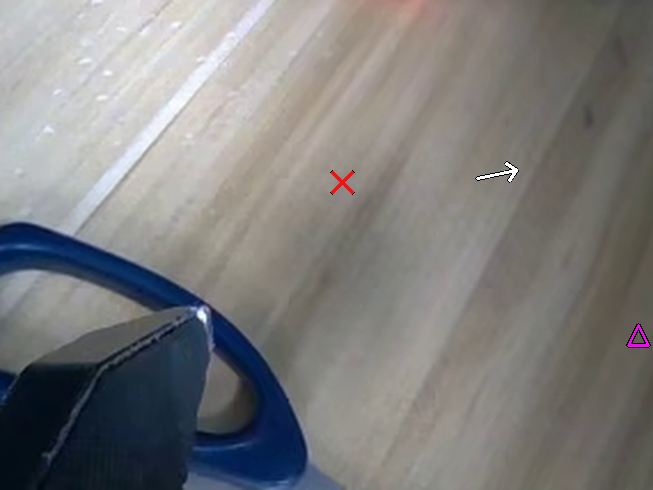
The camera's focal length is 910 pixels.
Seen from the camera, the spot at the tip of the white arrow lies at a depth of 21.8 cm.
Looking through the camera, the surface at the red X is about 21.0 cm away.
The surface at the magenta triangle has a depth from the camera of 20.1 cm.
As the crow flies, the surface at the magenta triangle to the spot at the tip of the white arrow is 4.9 cm.
